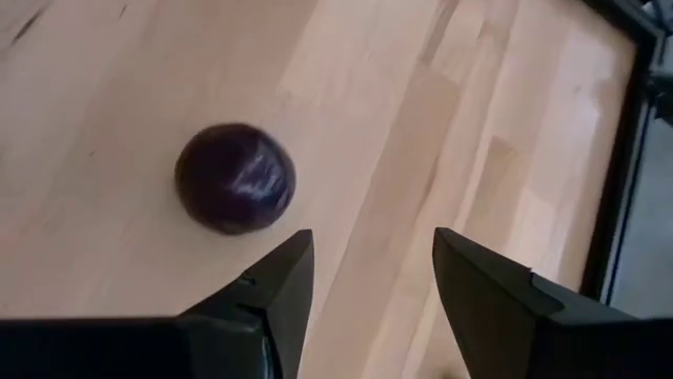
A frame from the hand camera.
Aligning the TCP with the purple onion requires a shift to the left.
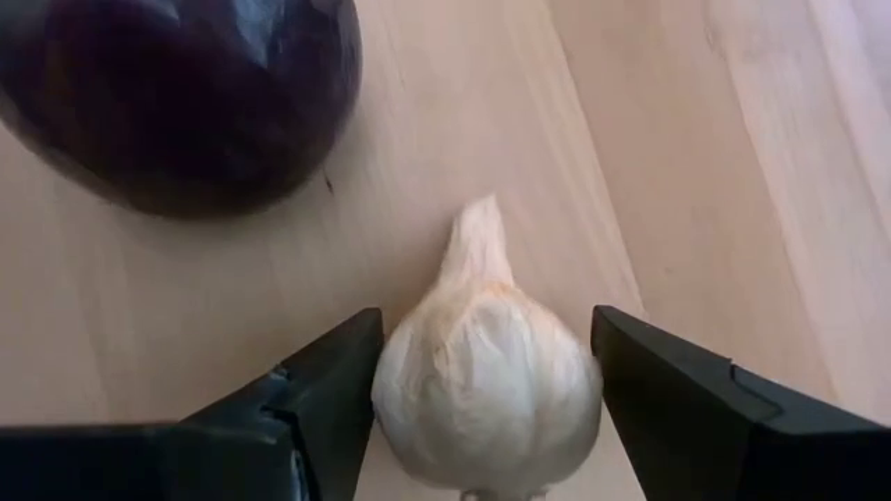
Aligning the TCP with the round purple onion requires a shift to the left.
